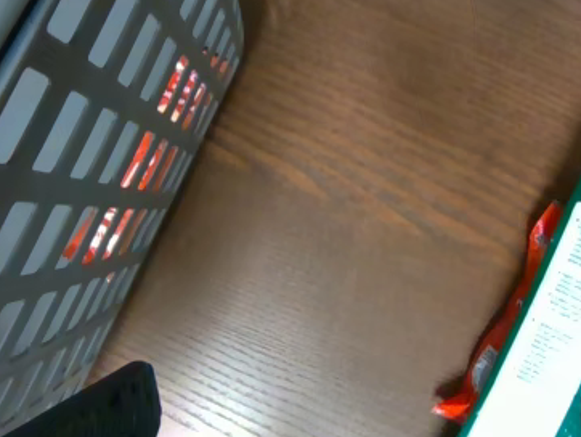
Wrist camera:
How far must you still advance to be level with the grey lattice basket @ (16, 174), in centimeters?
Approx. 6.4 cm.

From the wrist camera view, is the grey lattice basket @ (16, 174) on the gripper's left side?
Yes.

